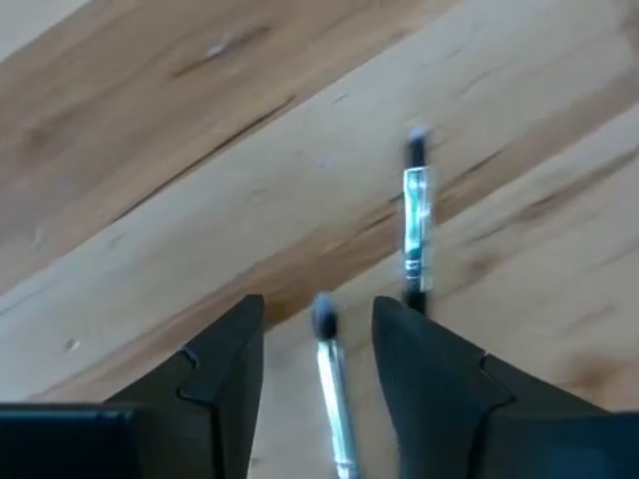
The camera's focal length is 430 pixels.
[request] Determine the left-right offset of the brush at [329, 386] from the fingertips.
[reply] Right: 0.4 cm
